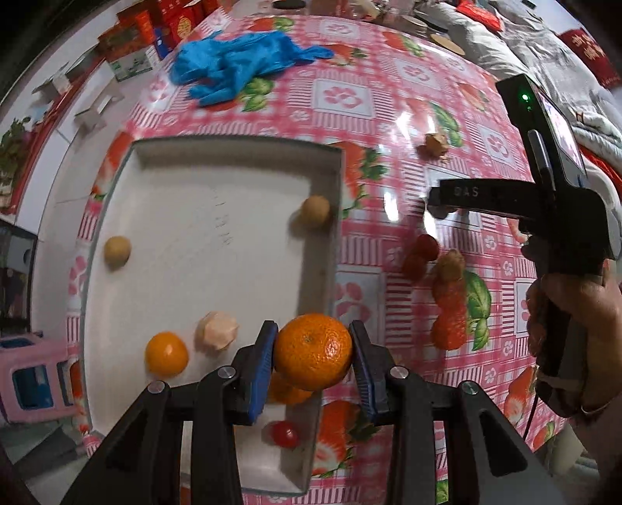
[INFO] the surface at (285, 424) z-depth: 16 cm.
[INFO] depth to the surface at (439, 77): 28 cm.
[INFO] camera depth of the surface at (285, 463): 16 cm.
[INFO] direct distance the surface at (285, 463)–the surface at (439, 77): 59 cm.
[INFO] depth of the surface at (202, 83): 23 cm.
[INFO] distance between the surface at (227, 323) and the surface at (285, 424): 9 cm.
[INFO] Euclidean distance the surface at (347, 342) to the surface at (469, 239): 21 cm.
